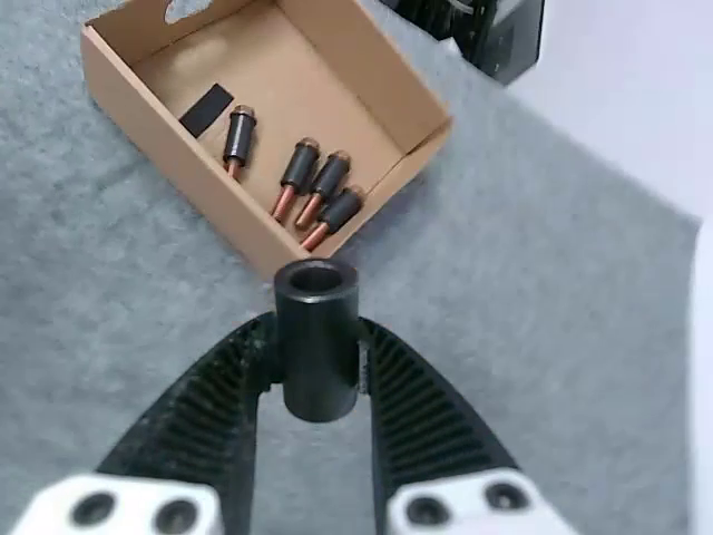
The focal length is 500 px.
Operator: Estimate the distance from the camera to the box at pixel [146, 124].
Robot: approx. 0.311 metres
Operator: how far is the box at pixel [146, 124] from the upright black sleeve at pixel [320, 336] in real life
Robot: approx. 0.246 metres
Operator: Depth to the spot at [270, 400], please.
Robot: approx. 0.349 metres
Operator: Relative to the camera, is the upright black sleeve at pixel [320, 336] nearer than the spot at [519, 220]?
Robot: yes
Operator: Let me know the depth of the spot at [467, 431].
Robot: approx. 0.094 metres
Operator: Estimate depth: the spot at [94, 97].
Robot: approx. 0.343 metres
